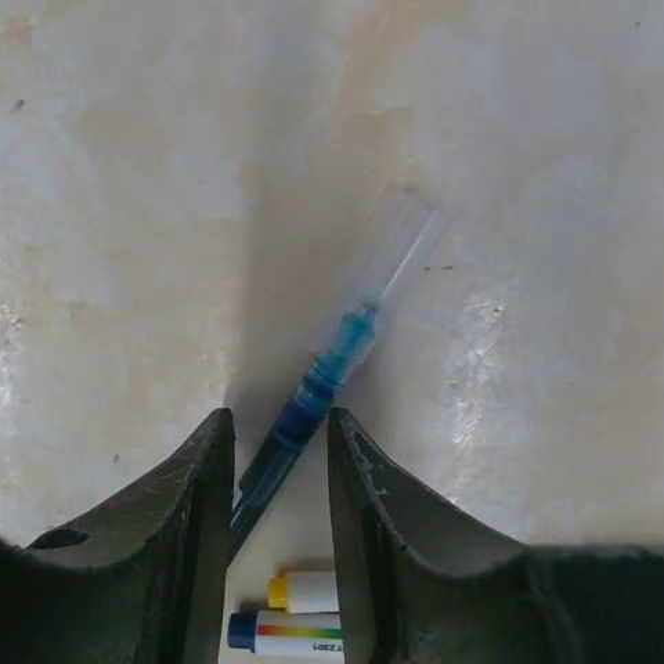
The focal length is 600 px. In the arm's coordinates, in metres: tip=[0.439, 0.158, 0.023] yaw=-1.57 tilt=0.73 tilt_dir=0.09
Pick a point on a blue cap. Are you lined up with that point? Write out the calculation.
Blue cap: at (241, 632)
Spot straight below the gripper: (282, 415)
Error right in the image ≈ -0.010 m
Error up in the image ≈ -0.058 m
Image right, in the arm's axes = (cos(yaw), sin(yaw)) = (cos(-1.57), sin(-1.57)) = (0.001, -1.000)
Image up, in the arm's axes = (-sin(yaw), cos(yaw)) = (1.000, 0.001)
Move = error right × image right + error up × image up = -0.010 × (0.001, -1.000) + (-0.058) × (1.000, 0.001) = (-0.058, 0.010) m
New position = tip + move = (0.439, 0.158) + (-0.058, 0.010) = (0.381, 0.168) m
Length of the move = √((-0.058)² + 0.010²) = 0.059 m
Lined up (within 0.02 m)? 0.059 ≥ 0.02, so no
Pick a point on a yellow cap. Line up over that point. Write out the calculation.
Yellow cap: at (280, 591)
Spot straight below the gripper: (282, 415)
Error right in the image ≈ 0.000 m
Error up in the image ≈ -0.046 m
Image right, in the arm's axes = (cos(yaw), sin(yaw)) = (cos(-1.57), sin(-1.57)) = (0.001, -1.000)
Image up, in the arm's axes = (-sin(yaw), cos(yaw)) = (1.000, 0.001)
Move = error right × image right + error up × image up = 0.000 × (0.001, -1.000) + (-0.046) × (1.000, 0.001) = (-0.046, 0.000) m
New position = tip + move = (0.439, 0.158) + (-0.046, 0.000) = (0.393, 0.158) m
Length of the move = √((-0.046)² + 0.000²) = 0.046 m
Lined up before the move (within 0.02 m)? 0.046 ≥ 0.02, so no
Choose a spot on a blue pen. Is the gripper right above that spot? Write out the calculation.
Blue pen: at (340, 353)
Spot straight below the gripper: (282, 415)
Error right in the image ≈ 0.015 m
Error up in the image ≈ 0.016 m
Image right, in the arm's axes = (cos(yaw), sin(yaw)) = (cos(-1.57), sin(-1.57)) = (0.001, -1.000)
Image up, in the arm's axes = (-sin(yaw), cos(yaw)) = (1.000, 0.001)
Move = error right × image right + error up × image up = 0.015 × (0.001, -1.000) + 0.016 × (1.000, 0.001) = (0.016, -0.015) m
New position = tip + move = (0.439, 0.158) + (0.016, -0.015) = (0.455, 0.143) m
Length of the move = √(0.016² + (-0.015)²) = 0.022 m
Lined up (within 0.02 m)? 0.022 ≥ 0.02, so no
